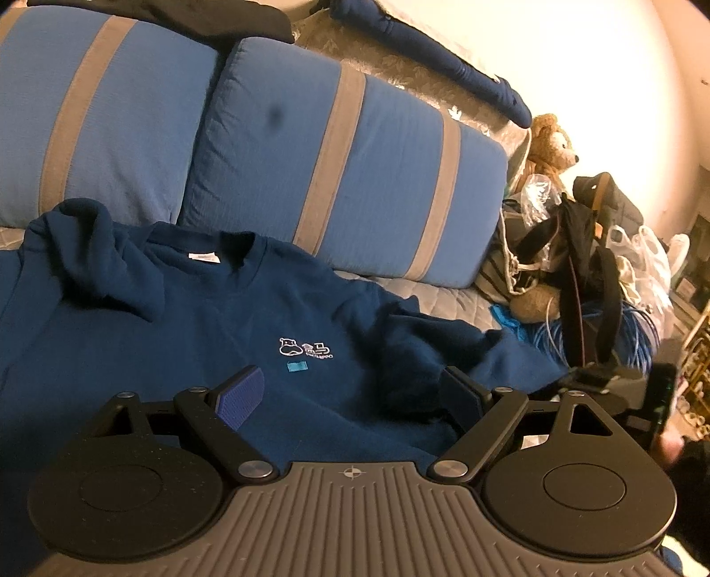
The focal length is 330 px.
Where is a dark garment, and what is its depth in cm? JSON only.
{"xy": [247, 22], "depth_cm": 35.4}
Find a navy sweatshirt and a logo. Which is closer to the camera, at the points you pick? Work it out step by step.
Navy sweatshirt: pixel (107, 307), depth ~ 25.1 cm
Logo: pixel (289, 347), depth ~ 34.2 cm
Comparison: 25.1 < 34.2
Closer: navy sweatshirt
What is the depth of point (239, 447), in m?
0.068
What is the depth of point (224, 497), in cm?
5.1
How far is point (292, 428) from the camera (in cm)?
25.2
